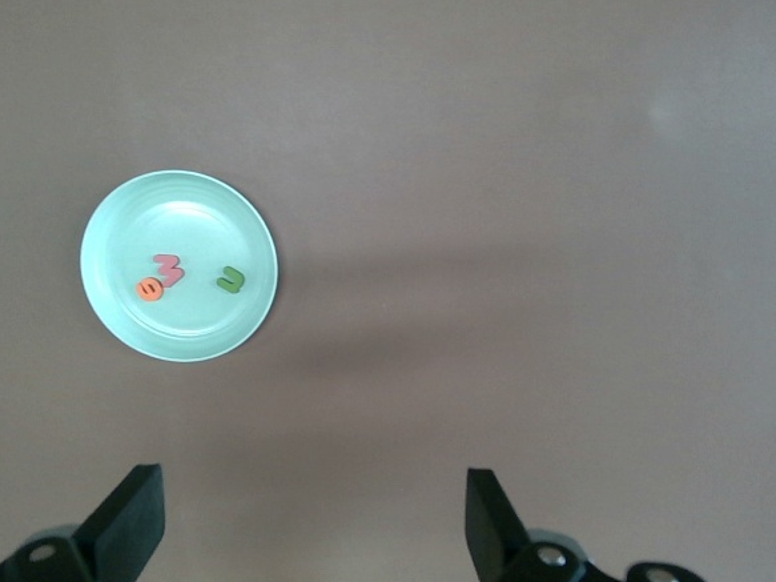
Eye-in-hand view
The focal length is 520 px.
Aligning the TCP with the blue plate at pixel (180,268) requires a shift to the left.
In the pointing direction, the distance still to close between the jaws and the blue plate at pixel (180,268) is 39.0 centimetres.
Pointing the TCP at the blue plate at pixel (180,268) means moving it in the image up.
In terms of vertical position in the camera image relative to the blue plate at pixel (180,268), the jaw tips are further down.
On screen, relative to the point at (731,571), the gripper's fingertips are higher.
